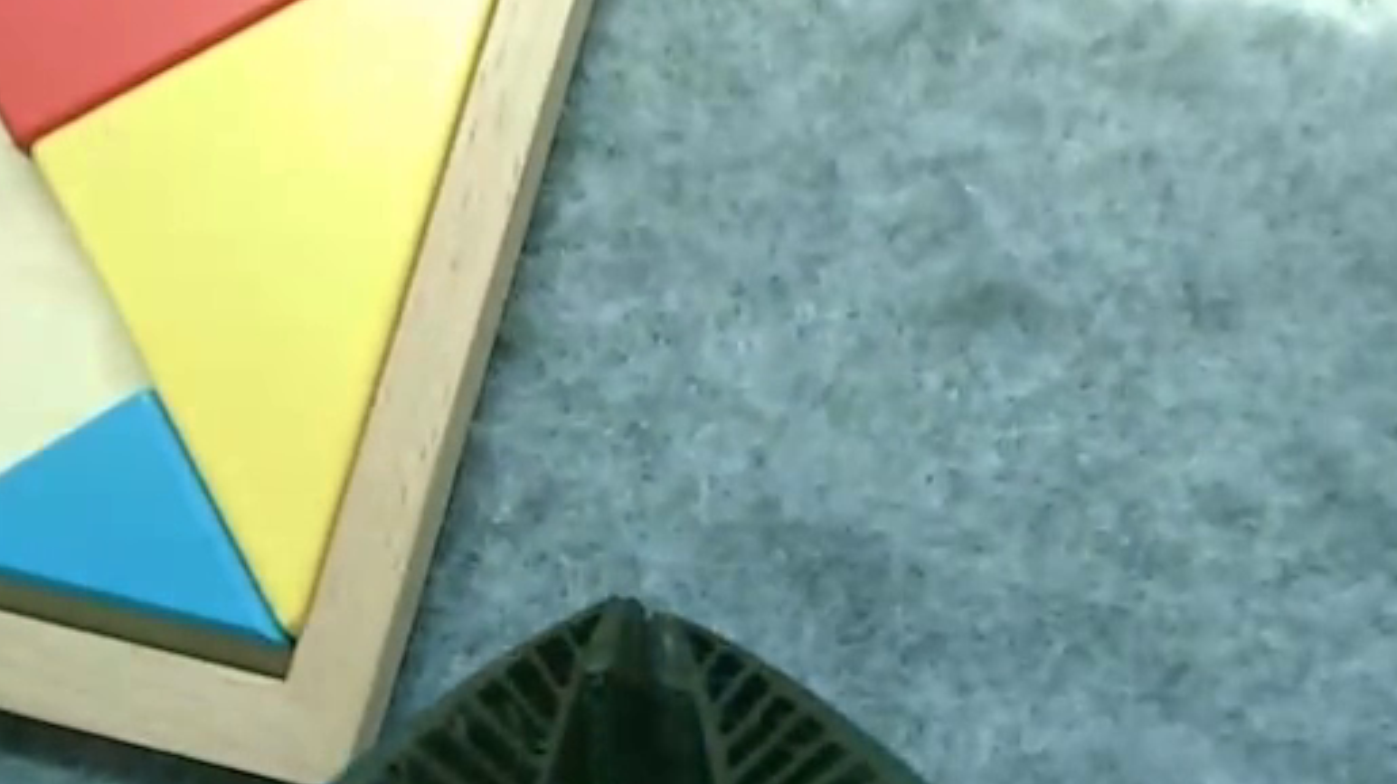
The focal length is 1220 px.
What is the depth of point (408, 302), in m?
0.14
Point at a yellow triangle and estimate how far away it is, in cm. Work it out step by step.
Location: (245, 196)
Edges: (35, 145), (411, 262)
Size in the image = √((411 - 35)² + (262 - 145)²) = 394 px
True size ≈ 4.6 cm
Depth = focal length × true size / size in the image = 1220 × 4.6 / 394 = 14.2 cm
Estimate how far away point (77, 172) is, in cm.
14.1
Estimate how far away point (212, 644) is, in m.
0.13
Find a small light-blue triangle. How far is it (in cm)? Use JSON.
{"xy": [107, 516], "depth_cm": 13.3}
